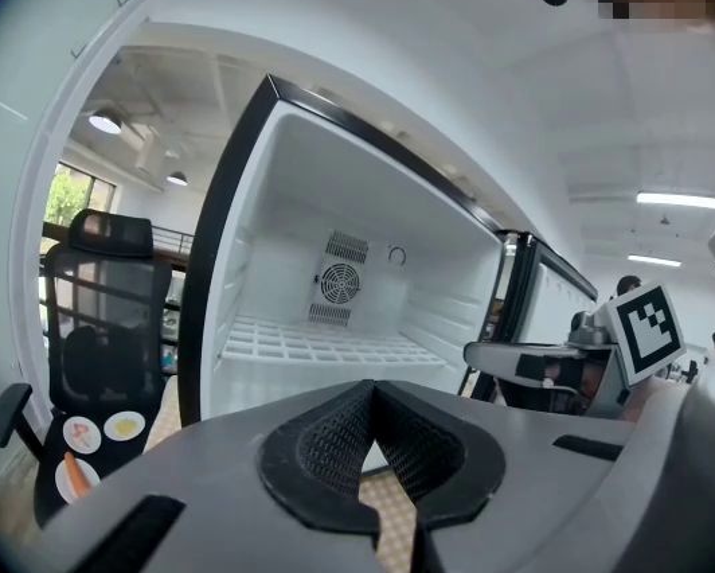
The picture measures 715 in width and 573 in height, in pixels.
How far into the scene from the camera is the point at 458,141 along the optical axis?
1.19 metres

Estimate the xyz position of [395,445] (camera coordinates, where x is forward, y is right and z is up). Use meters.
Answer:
(0.086, 0.018, -0.080)

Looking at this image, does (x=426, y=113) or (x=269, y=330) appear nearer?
(x=269, y=330)

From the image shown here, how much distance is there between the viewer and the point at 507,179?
149.1cm

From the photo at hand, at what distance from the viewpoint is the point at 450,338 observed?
0.35 m

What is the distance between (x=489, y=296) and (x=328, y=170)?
31.9 cm

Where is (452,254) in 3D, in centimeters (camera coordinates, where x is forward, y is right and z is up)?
(38.4, 19.2, 6.4)

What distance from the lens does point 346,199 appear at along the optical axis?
0.30 metres

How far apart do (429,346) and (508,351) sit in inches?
10.02

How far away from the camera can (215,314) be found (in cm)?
14.5

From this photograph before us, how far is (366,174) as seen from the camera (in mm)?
212

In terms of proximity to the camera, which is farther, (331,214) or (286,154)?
(331,214)

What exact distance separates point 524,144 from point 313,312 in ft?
9.10

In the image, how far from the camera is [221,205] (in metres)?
0.13

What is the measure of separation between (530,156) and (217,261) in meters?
2.94

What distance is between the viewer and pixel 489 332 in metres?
0.32

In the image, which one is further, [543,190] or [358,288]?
[543,190]

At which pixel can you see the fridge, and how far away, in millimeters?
(338, 207), 355 millimeters
